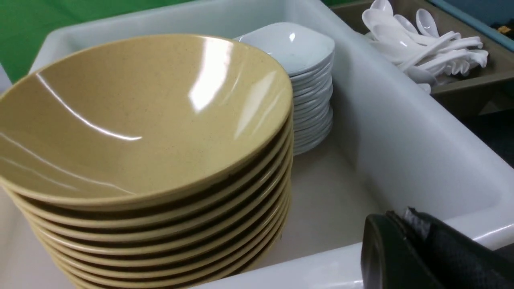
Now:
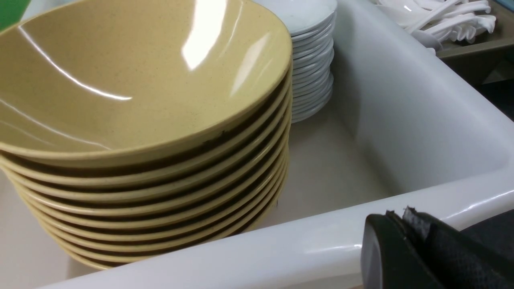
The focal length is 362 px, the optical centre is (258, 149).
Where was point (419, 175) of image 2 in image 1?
[418, 207]
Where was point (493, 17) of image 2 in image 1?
[485, 52]
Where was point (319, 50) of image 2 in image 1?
[319, 87]
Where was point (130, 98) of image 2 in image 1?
[139, 137]
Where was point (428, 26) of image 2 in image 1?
[423, 61]
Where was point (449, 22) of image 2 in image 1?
[443, 58]
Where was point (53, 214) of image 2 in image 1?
[68, 253]
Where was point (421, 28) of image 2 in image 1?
[416, 63]
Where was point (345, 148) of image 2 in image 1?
[346, 180]
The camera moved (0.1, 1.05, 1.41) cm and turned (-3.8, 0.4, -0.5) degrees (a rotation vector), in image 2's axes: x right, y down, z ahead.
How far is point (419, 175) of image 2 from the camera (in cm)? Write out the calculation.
In image 1: (418, 207)
Lens distortion: small
Corrected for the turn = (418, 207) rotated by (3.8, -0.4, 0.5) degrees = (413, 184)
Disparity in y = 184 - 175 = 9 px, too small to triangulate
Depth by eye ≈ 34.1 cm
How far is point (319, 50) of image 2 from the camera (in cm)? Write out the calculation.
In image 1: (319, 87)
Lens distortion: small
Corrected for the turn = (319, 87) rotated by (3.8, -0.4, 0.5) degrees = (318, 63)
Disparity in y = 63 - 50 = 13 px
Pixels from centre = 63 - 149 = -86 px
Depth = (focal length × move down - pixels from centre × move ahead) / disparity = (362 × 1.05 - (-86) × 1.41) / 13 = (380.1 - (-121.26)) / 13 = 501.36 / 13 = 38.6 cm
